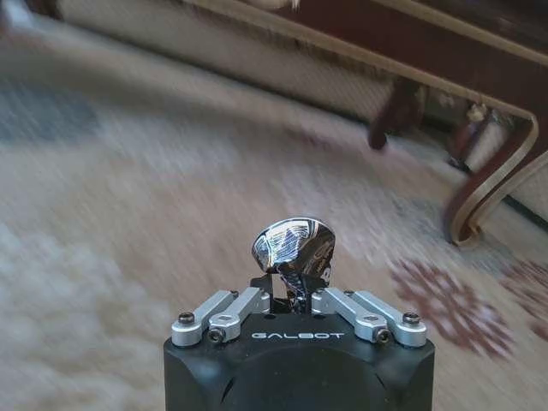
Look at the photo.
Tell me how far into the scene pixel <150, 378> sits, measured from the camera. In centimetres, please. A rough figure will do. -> Roughly 30cm
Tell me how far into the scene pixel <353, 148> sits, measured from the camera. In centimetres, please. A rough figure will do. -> Roughly 129cm
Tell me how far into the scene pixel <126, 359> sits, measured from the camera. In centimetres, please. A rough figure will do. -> Roughly 31cm
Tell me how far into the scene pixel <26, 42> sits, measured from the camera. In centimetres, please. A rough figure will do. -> Roughly 113cm
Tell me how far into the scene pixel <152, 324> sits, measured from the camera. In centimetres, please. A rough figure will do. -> Roughly 35cm
